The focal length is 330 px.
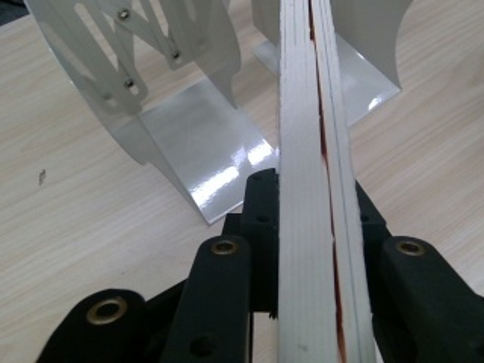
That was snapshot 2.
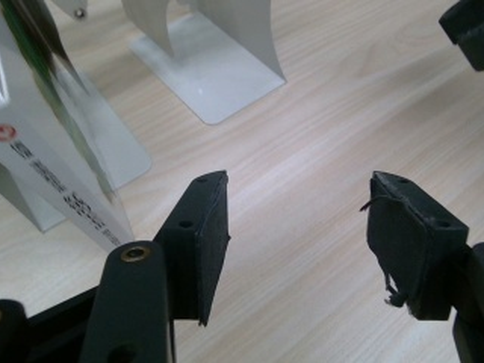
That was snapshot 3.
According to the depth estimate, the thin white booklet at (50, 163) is 13.5 cm from the camera.
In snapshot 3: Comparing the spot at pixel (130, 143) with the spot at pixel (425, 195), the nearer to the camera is the spot at pixel (425, 195).
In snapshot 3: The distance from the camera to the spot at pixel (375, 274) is 20.3 cm.
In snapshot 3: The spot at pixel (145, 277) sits 6.4 cm from the camera.
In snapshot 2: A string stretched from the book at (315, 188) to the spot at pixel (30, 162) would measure 32.7 cm.
